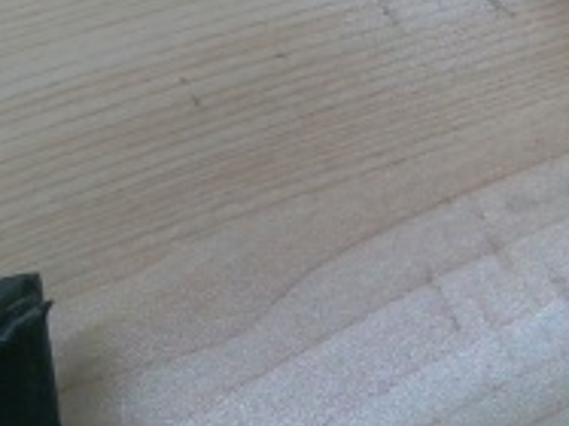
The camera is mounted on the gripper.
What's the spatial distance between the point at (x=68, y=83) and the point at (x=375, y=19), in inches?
2.4 inches.
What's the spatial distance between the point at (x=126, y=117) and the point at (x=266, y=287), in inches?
1.7 inches.
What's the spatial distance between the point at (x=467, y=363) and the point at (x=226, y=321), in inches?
1.5 inches.
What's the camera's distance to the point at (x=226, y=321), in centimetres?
10.2 centimetres.
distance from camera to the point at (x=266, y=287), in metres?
0.105 metres.
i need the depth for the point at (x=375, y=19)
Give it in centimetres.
13.2 centimetres.
